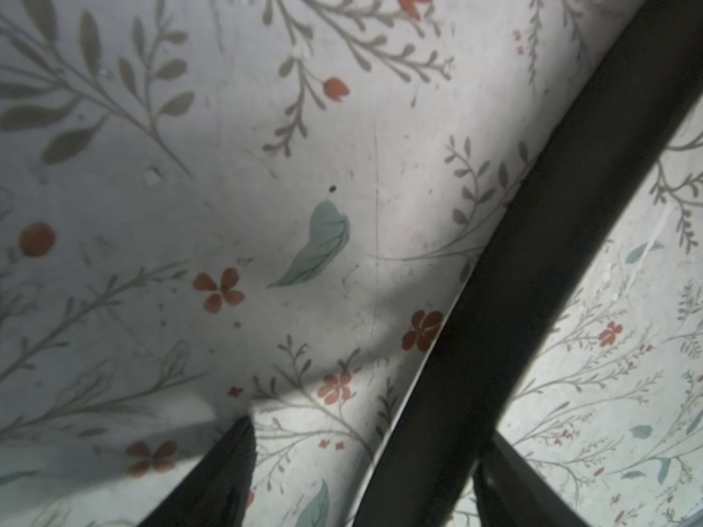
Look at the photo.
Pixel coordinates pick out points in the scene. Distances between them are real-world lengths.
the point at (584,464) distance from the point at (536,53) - 0.20 meters
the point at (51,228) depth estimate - 0.07 meters
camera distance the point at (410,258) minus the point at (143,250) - 0.02 meters
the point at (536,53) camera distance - 0.09 meters
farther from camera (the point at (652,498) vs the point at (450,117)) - the point at (652,498)
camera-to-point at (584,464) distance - 0.17 meters
